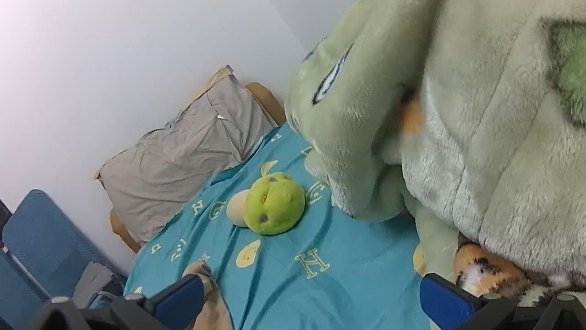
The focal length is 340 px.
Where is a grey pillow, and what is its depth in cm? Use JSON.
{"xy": [148, 182], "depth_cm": 111.3}
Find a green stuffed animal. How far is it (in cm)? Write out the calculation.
Position in the image: (272, 204)
Edges: (253, 184), (285, 231)
Apparent size = √((285 - 253)² + (231 - 184)²) = 57 px
Actual size ≈ 11.2 cm
Distance = focal length × actual size / apparent size = 340 × 11.2 / 57 = 66.8 cm
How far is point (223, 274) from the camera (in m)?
0.64
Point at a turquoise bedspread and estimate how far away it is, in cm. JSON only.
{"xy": [325, 293], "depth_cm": 45.8}
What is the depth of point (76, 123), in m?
1.14
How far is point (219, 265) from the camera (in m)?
0.65
